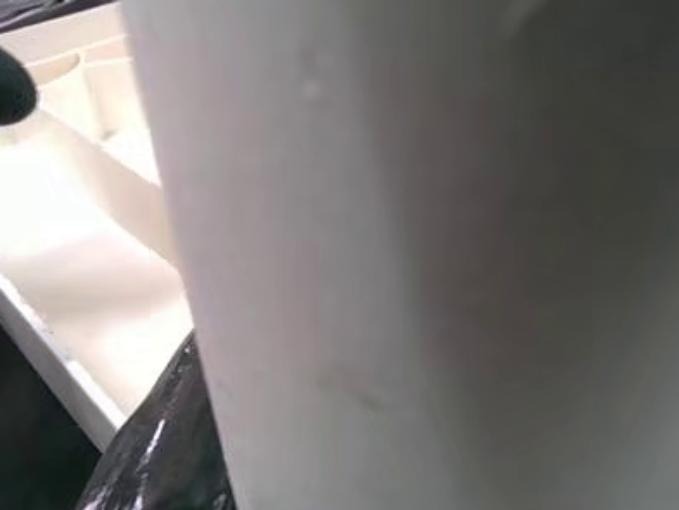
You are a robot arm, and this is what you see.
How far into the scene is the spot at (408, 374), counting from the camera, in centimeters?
It's 5.5 cm away.
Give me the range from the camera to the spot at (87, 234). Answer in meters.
I'd say 0.271 m.
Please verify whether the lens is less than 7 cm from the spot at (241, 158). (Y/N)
Y
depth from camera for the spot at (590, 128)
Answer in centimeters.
4.4 cm, roughly.
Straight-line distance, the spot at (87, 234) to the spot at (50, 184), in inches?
Roughly 1.6 in in a straight line.
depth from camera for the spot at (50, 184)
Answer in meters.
The depth is 0.295 m.
